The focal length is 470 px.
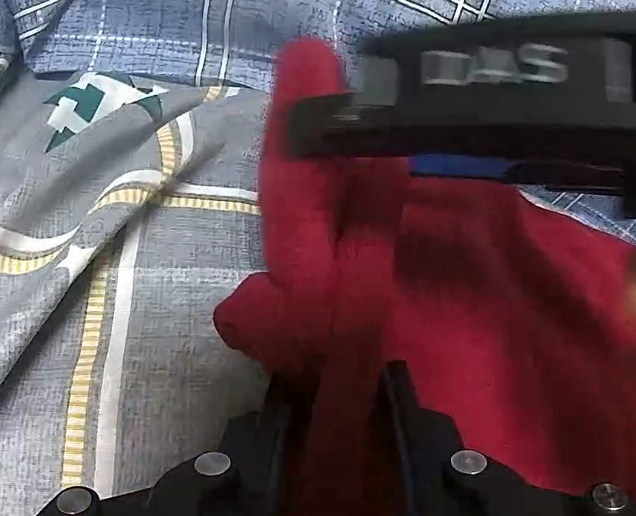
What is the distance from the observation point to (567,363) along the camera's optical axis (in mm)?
170

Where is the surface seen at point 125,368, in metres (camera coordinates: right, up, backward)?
(-0.068, -0.039, -0.153)

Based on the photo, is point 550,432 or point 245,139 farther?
point 245,139

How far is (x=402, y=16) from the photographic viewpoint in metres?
0.26

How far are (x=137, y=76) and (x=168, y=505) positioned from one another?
273 mm

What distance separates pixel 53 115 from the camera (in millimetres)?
218

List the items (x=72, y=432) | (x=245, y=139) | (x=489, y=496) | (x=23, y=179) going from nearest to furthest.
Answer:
(x=489, y=496) → (x=72, y=432) → (x=23, y=179) → (x=245, y=139)

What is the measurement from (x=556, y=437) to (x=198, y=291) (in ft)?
0.50

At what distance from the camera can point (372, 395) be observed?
0.11m

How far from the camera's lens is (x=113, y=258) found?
0.18 metres

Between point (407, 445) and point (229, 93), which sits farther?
point (229, 93)

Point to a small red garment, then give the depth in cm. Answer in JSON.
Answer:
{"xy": [493, 299], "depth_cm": 18.7}

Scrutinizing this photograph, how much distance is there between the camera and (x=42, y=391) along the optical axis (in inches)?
5.28

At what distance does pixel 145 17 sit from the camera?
10.28 inches

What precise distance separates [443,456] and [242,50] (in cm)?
27.1

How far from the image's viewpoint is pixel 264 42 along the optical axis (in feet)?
0.90

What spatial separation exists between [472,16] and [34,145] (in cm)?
26.2

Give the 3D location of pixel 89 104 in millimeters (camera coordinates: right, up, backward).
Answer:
(-130, 86, -234)
